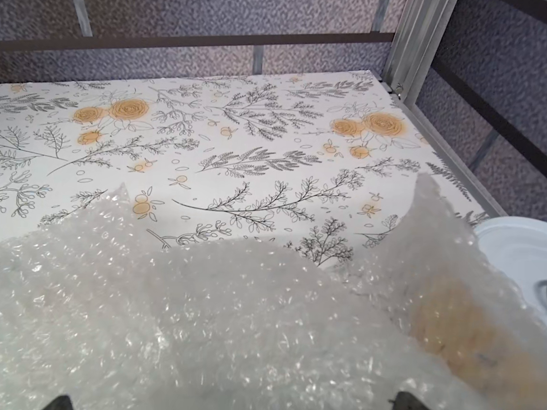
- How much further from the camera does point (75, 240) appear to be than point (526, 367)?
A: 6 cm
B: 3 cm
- A: 6 cm
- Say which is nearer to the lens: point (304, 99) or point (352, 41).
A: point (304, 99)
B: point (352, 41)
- A: point (304, 99)
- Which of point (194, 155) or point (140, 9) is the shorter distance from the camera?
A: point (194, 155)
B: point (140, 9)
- A: point (194, 155)
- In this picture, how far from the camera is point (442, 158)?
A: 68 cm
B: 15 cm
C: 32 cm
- C: 32 cm
